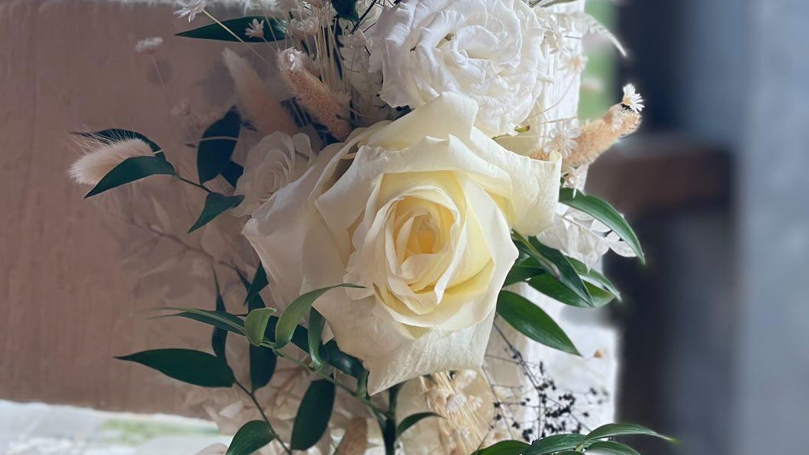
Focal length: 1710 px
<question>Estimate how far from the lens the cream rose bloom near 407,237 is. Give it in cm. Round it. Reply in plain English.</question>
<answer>51 cm.</answer>
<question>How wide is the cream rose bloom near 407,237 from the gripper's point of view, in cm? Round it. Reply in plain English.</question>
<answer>About 9 cm, judging by the image.</answer>
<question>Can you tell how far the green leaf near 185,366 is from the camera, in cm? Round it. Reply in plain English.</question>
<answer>It's roughly 59 cm from the lens.</answer>
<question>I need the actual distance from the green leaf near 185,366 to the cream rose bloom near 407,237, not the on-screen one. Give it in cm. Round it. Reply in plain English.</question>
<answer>About 12 cm.</answer>
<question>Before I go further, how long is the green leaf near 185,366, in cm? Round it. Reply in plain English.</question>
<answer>Roughly 4 cm.</answer>
